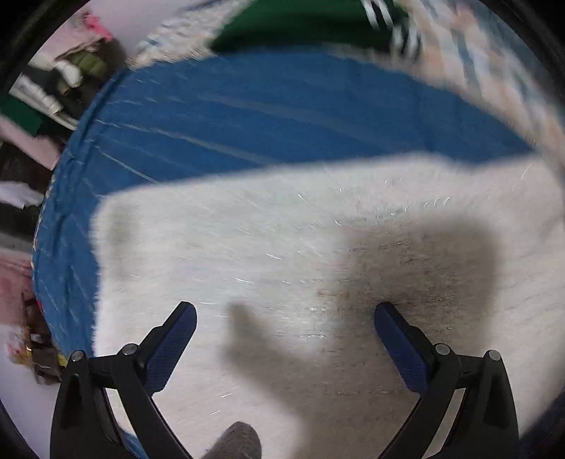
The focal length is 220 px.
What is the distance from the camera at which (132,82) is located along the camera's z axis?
334mm

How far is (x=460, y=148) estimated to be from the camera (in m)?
0.127

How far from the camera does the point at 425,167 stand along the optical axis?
5.20 inches

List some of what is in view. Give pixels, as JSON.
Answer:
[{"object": "blue sheet", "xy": [247, 117]}, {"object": "big white fluffy garment", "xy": [282, 247]}]

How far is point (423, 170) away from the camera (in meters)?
0.132

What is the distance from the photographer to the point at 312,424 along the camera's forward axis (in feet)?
0.372
